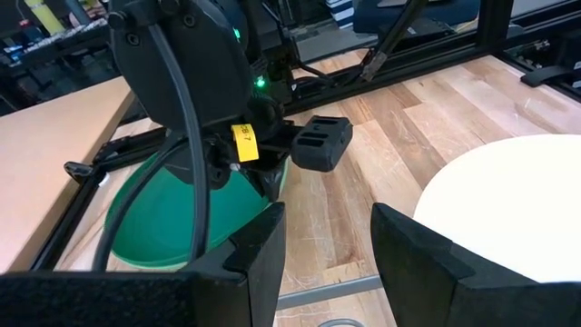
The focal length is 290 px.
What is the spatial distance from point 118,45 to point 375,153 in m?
0.324

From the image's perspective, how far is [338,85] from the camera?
1.654 feet

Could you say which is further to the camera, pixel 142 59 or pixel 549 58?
pixel 549 58

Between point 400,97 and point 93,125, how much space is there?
748 mm

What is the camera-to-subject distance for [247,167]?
0.905ft

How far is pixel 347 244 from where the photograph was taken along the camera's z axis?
0.307m

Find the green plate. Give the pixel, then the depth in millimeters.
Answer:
[173,218], 395 millimeters

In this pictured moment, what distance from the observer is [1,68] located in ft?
5.131

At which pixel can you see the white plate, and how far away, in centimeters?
[508,200], 27.3 centimeters

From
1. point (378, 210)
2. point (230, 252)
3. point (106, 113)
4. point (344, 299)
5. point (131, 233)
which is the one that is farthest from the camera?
point (106, 113)

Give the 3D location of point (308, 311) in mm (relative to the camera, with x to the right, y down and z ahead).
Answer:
(14, 132, 267)

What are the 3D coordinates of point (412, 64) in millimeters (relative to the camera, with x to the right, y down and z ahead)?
(205, -175, 499)

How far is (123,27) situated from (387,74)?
1.473ft

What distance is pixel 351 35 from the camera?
2.347m

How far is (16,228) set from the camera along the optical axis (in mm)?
506

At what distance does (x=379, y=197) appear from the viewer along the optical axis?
13.38 inches

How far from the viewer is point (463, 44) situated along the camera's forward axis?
0.503 m

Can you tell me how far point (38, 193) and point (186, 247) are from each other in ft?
1.429
